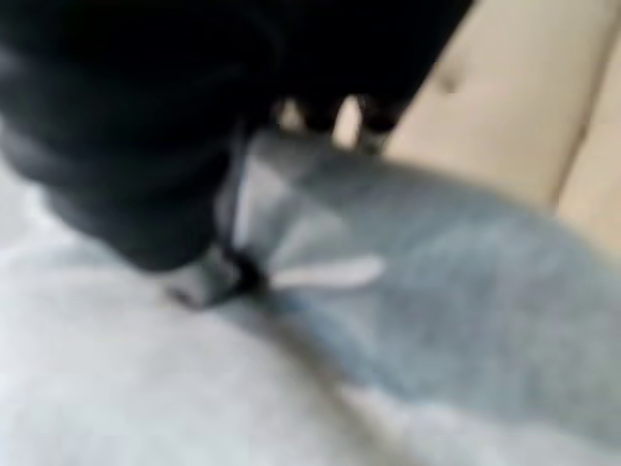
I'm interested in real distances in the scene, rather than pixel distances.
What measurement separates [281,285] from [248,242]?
2.0 centimetres

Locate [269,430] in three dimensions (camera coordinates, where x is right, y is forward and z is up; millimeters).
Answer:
(-7, 78, -46)

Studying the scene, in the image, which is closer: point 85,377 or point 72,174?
point 72,174

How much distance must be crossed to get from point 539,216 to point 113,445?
0.463 feet

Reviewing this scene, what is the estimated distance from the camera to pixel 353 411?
0.083 meters

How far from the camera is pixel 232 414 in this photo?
0.082 m

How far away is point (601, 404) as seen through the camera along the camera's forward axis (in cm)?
8.9

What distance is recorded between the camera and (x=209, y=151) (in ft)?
0.221

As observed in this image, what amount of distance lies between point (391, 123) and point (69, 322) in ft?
0.430

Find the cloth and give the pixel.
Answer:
(465, 272)

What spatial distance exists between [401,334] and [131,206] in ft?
0.257

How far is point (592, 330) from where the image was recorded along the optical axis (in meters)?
0.096

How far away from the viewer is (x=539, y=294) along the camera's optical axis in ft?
0.325

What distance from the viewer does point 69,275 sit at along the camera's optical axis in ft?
0.375

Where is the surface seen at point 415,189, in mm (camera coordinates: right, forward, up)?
(41, 104, 20)

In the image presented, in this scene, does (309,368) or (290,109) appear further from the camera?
(290,109)

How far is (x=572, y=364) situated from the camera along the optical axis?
94 millimetres

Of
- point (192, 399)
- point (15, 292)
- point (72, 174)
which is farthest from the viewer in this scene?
point (15, 292)
